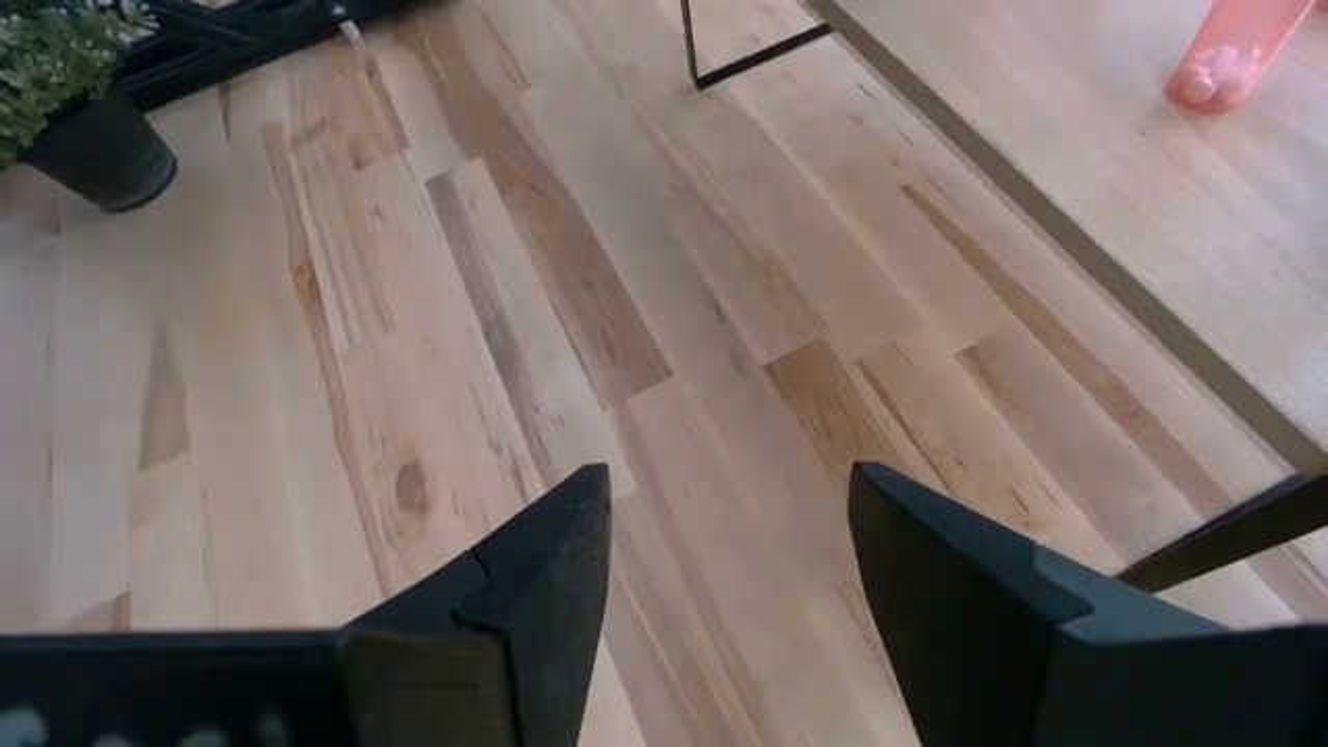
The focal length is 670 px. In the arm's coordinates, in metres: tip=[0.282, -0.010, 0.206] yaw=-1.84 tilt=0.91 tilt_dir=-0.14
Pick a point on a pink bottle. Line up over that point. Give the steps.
Pink bottle: pixel (1196, 90)
Spot straight below the gripper: (781, 668)
Error right in the image ≈ 0.155 m
Error up in the image ≈ 0.158 m
Image right, in the arm's axes = (cos(yaw), sin(yaw)) = (cos(-1.84), sin(-1.84)) = (-0.266, -0.964)
Image up, in the arm's axes = (-sin(yaw), cos(yaw)) = (0.964, -0.266)
Move = error right × image right + error up × image up = 0.155 × (-0.266, -0.964) + 0.158 × (0.964, -0.266) = (0.111, -0.191) m
New position = tip + move = (0.282, -0.010) + (0.111, -0.191) = (0.393, -0.201) m
Distance to move = √(0.111² + (-0.191)²) = 0.221 m
Already lined up (within 0.02 m)? 0.221 ≥ 0.02, so no
